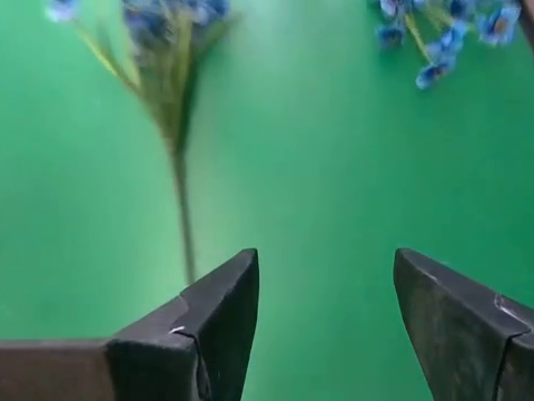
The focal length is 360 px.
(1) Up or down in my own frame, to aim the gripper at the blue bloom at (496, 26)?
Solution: up
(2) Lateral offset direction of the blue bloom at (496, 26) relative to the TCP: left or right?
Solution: right
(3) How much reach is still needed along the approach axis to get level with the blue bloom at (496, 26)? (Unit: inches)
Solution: 9.2
